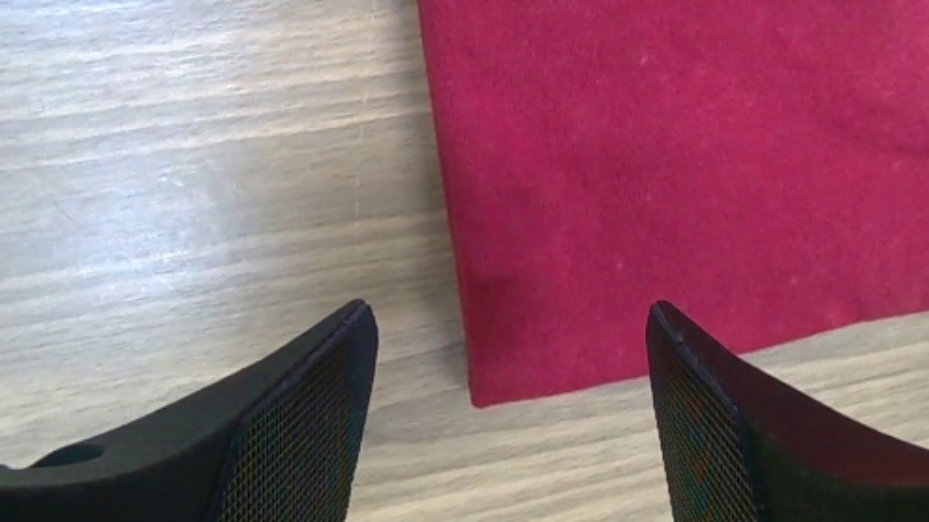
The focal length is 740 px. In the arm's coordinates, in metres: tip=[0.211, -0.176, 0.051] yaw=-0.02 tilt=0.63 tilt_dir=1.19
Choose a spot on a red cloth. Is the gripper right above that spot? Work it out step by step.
Red cloth: at (781, 30)
Where the gripper would land: (480, 270)
Error right in the image ≈ 0.076 m
Error up in the image ≈ 0.056 m
Image right, in the arm's axes = (cos(yaw), sin(yaw)) = (cos(-0.02), sin(-0.02)) = (1.000, -0.020)
Image up, in the arm's axes = (-sin(yaw), cos(yaw)) = (0.020, 1.000)
Move = error right * image right + error up * image up = 0.076 * (1.000, -0.020) + 0.056 * (0.020, 1.000) = (0.077, 0.054) m
New position = tip + move = (0.211, -0.176) + (0.077, 0.054) = (0.288, -0.122) m
Length of the move = sqrt(0.077^2 + 0.054^2) = 0.094 m
Lined up (within 0.02 m)? 0.094 >= 0.02, so no
